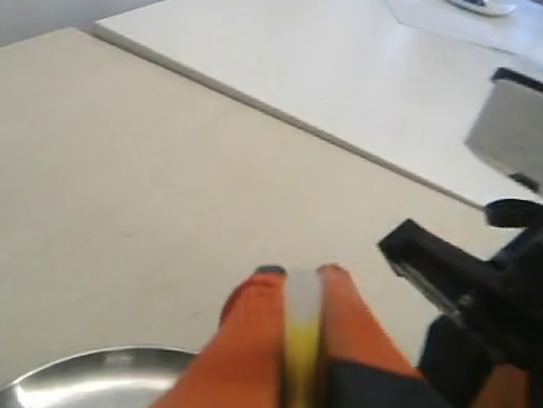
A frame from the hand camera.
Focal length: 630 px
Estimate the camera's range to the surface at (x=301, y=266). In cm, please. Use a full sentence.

The camera sees the surface at (x=301, y=266) at a depth of 59.5 cm.

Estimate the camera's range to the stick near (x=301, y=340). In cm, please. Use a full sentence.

The camera sees the stick near (x=301, y=340) at a depth of 9.7 cm.

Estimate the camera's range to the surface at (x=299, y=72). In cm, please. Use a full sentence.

The camera sees the surface at (x=299, y=72) at a depth of 94.6 cm.

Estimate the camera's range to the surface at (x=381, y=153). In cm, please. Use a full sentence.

The camera sees the surface at (x=381, y=153) at a depth of 81.7 cm.

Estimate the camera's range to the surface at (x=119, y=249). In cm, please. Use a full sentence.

The camera sees the surface at (x=119, y=249) at a depth of 54.6 cm.

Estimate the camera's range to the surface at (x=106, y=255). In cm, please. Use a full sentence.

The camera sees the surface at (x=106, y=255) at a depth of 53.6 cm.

